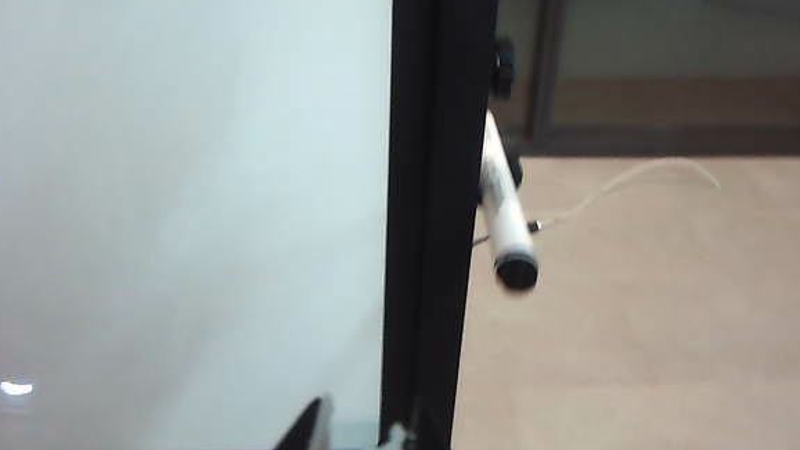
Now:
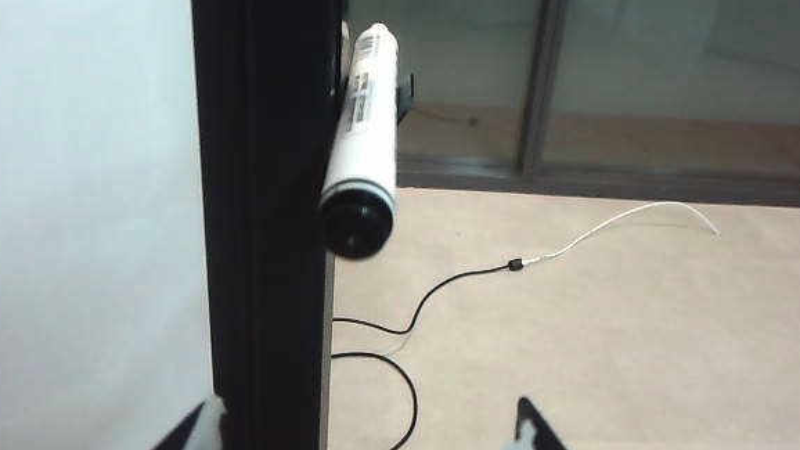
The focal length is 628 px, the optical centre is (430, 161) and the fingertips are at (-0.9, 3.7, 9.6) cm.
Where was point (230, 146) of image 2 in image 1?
[411, 214]
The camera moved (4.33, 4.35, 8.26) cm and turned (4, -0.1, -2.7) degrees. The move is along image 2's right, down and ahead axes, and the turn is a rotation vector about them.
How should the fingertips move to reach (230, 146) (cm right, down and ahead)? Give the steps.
In image 1: (411, 214)
Lens distortion: small
Corrected for the turn = (411, 214) rotated by (-4, 0.1, 2.7) degrees = (408, 258)
Disparity in x = 408 - 230 = 178 px
Pixels from centre = 408 - 430 = -22 px
Depth = (focal length * move right - pixels from centre * move ahead) / disparity = (628 * 4.33 - (-22) * 8.26) / 178 = (2719.24 - (-181.72)) / 178 = 2900.96 / 178 = 16.3 cm
Right of the camera = (x - centre x) * depth / focal length = (230 - 430) * 16.3 / 628 = -5.2 cm
Down from the camera = (y - centre y) * depth / focal length = (146 - 161) * 16.3 / 628 = -0.4 cm
Offset = (right, down, depth) - fingertips = (-5.2, -0.4, 16.3) - (-0.9, 3.7, 9.6) = (-4.3, -4.1, 6.7) cm
Would the fingertips close on that exact spot? no
